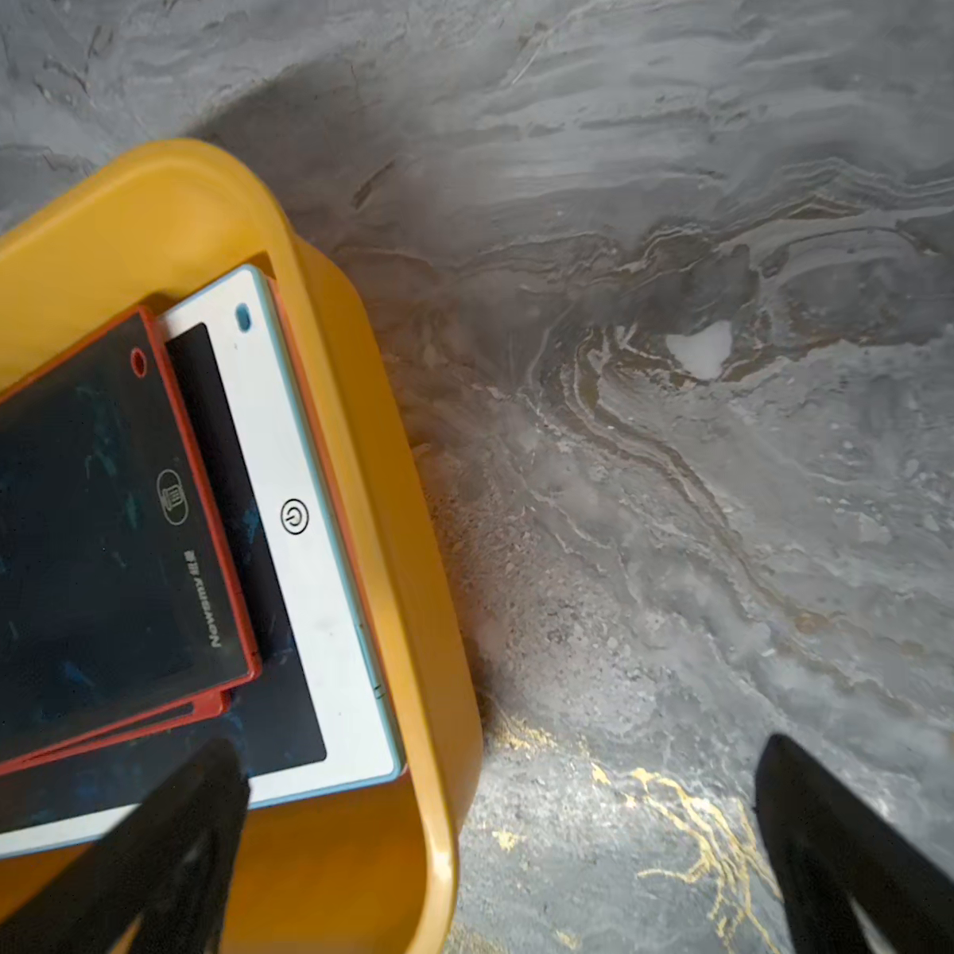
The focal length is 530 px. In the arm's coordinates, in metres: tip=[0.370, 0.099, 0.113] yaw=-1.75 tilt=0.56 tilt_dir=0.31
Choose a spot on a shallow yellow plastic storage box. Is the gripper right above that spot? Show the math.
Shallow yellow plastic storage box: at (349, 862)
Where the gripper would land: (591, 623)
Error right in the image ≈ -0.083 m
Error up in the image ≈ -0.081 m
Image right, in the arm's axes = (cos(yaw), sin(yaw)) = (cos(-1.75), sin(-1.75)) = (-0.178, -0.984)
Image up, in the arm's axes = (-sin(yaw), cos(yaw)) = (0.984, -0.178)
Move = error right × image right + error up × image up = -0.083 × (-0.178, -0.984) + (-0.081) × (0.984, -0.178) = (-0.065, 0.096) m
Goal = tip + move = (0.370, 0.099) + (-0.065, 0.096) = (0.305, 0.195) m
Length of the move = √((-0.065)² + 0.096²) = 0.116 m
Lined up (within 0.02 m)? 0.116 ≥ 0.02, so no
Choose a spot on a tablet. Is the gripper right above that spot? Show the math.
Tablet: at (307, 723)
Where the gripper would land: (591, 623)
Error right in the image ≈ -0.098 m
Error up in the image ≈ -0.035 m
Image right, in the arm's axes = (cos(yaw), sin(yaw)) = (cos(-1.75), sin(-1.75)) = (-0.178, -0.984)
Image up, in the arm's axes = (-sin(yaw), cos(yaw)) = (0.984, -0.178)
Move = error right × image right + error up × image up = -0.098 × (-0.178, -0.984) + (-0.035) × (0.984, -0.178) = (-0.017, 0.103) m
Goal = tip + move = (0.370, 0.099) + (-0.017, 0.103) = (0.353, 0.202) m
Length of the move = √((-0.017)² + 0.103²) = 0.104 m
Lined up (within 0.02 m)? 0.104 ≥ 0.02, so no
